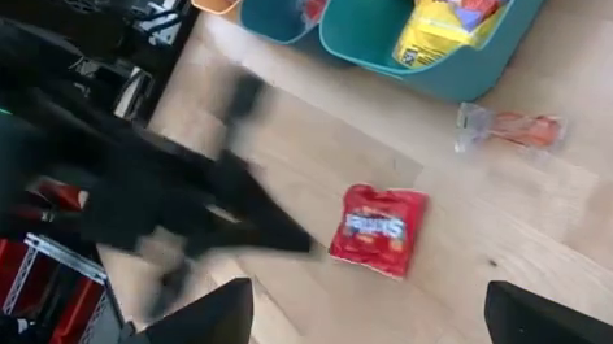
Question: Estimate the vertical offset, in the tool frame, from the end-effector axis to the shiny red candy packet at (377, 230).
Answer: You'd move 7.5 cm down.

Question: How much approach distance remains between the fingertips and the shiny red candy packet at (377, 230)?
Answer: I'd say 23.0 cm.

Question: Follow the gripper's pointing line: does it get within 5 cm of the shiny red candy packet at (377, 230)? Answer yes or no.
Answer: No.

